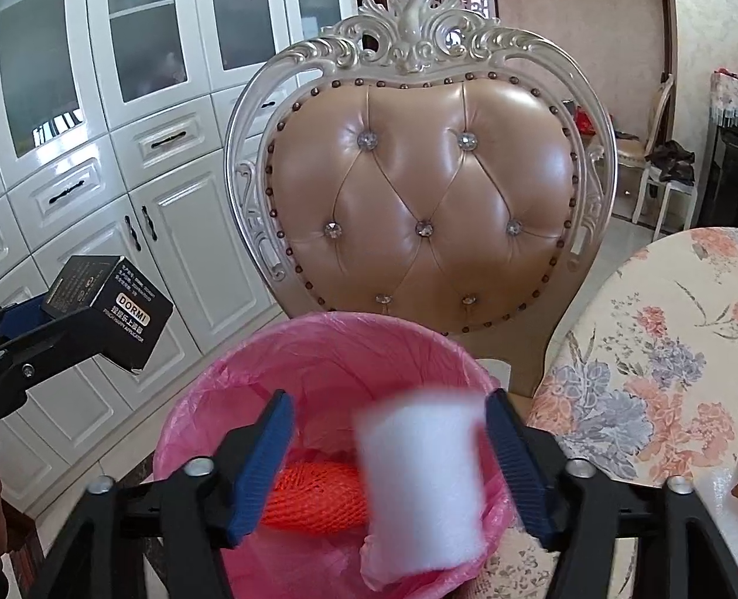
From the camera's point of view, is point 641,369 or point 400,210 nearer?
point 641,369

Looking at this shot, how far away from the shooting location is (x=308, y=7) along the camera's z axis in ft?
3.706

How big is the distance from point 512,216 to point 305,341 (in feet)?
1.004

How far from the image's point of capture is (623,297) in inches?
12.71

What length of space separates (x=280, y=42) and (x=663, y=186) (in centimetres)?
220.7

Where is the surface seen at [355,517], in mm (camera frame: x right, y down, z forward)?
(-15, 206, 296)

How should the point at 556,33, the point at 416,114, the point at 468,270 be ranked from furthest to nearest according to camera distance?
the point at 556,33 → the point at 468,270 → the point at 416,114

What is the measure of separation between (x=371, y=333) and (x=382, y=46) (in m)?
0.386

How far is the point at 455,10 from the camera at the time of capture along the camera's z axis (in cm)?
36.2

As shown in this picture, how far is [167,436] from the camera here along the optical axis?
0.217 m

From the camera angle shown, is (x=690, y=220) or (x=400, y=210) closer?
(x=400, y=210)

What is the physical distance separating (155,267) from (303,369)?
1039 mm

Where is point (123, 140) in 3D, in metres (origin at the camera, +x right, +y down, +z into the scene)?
(-0.766, -0.494, 0.850)

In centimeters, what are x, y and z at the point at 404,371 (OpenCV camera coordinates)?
(3.0, 6.0, 29.9)

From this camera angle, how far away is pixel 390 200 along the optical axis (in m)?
0.443

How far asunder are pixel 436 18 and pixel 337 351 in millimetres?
440

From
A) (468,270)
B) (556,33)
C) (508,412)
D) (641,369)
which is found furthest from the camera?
(556,33)

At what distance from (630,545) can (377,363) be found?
24.9 cm

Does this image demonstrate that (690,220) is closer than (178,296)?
No

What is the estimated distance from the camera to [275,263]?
522mm

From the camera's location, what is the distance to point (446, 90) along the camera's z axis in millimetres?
396

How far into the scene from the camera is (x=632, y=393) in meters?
0.231

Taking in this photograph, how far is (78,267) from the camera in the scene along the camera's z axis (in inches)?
5.54
